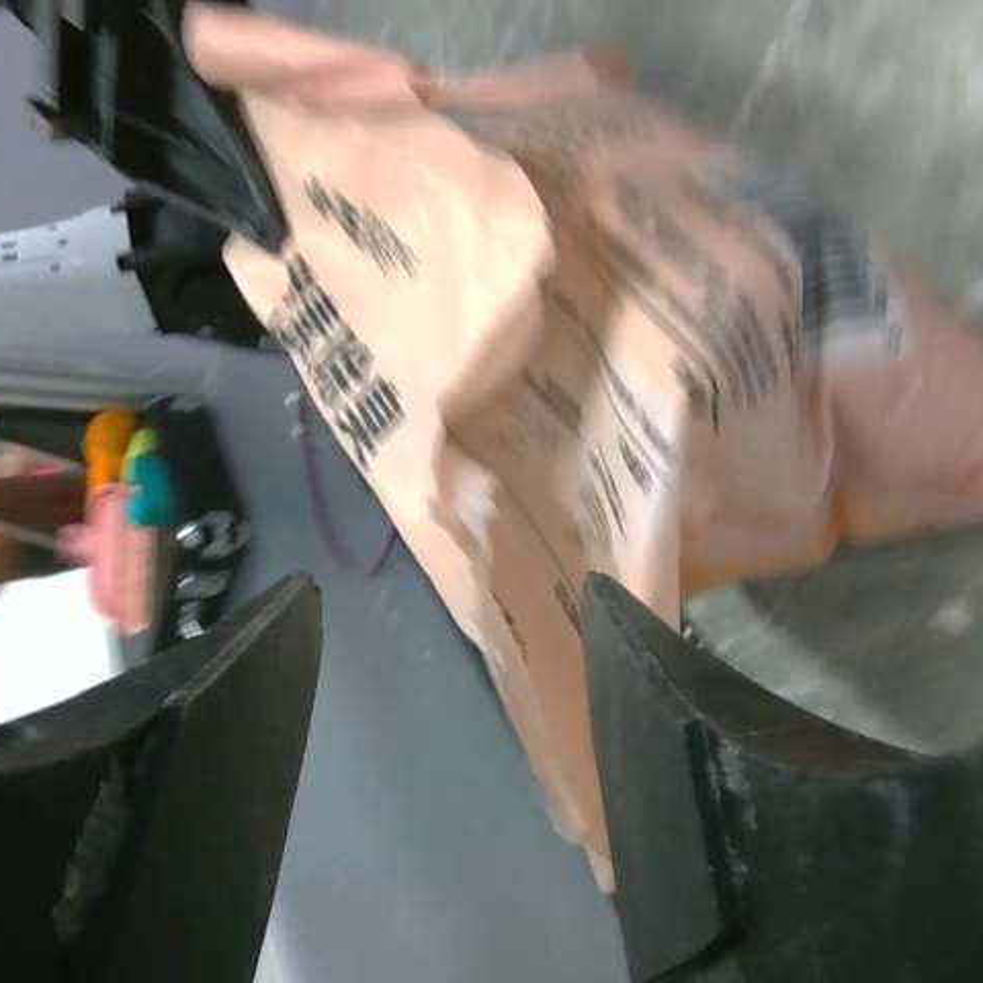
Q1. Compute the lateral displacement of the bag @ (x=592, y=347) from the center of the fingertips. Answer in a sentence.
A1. That's 3.5 centimeters to the right.

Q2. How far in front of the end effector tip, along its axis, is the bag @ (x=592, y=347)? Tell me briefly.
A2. 8.4 centimeters in the pointing direction.

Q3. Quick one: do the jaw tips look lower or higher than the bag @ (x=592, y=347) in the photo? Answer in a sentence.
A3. In the photo, the jaw tips appear lower than the bag @ (x=592, y=347).

